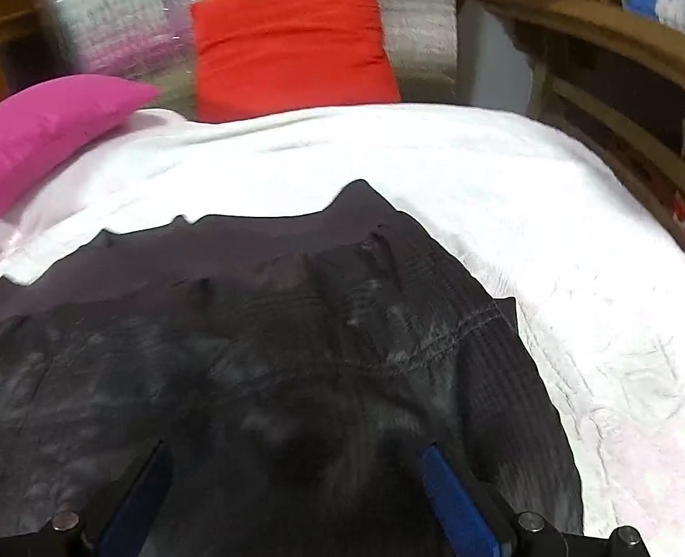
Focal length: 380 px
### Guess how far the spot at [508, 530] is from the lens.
Close to 64 millimetres.

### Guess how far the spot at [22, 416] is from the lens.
Close to 163 millimetres.

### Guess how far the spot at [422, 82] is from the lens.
Close to 791 millimetres.

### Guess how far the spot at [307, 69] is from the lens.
Close to 613 millimetres.

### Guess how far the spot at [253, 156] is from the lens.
Close to 469 millimetres.

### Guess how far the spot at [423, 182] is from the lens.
Close to 389 millimetres.

